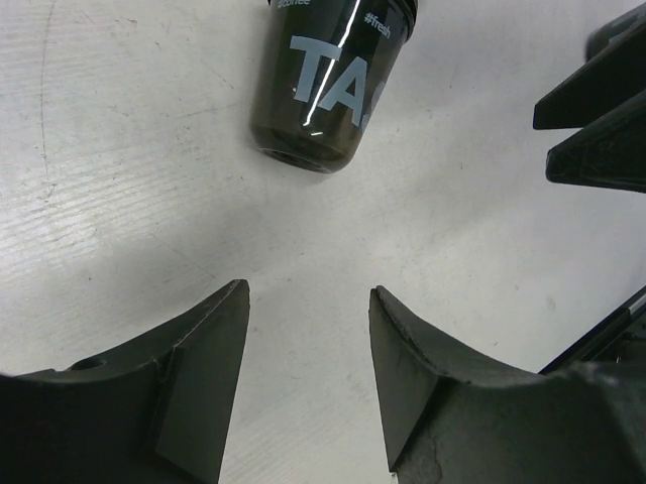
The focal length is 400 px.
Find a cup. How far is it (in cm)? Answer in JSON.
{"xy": [330, 49], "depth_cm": 20.0}
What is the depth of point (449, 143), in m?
0.336
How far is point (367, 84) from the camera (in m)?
0.215
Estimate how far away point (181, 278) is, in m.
0.241
